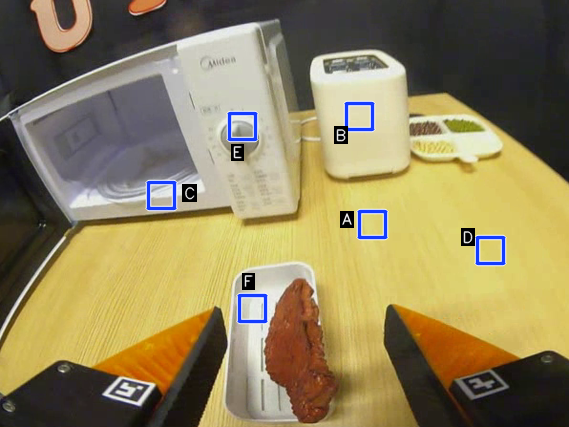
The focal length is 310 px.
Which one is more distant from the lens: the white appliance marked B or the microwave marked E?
the white appliance
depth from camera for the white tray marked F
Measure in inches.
10.2 in
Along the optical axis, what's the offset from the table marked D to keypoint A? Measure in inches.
3.3 in
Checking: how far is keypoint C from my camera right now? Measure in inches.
16.3 in
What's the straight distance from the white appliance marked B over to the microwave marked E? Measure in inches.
5.9 in
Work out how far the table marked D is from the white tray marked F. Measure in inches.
9.5 in
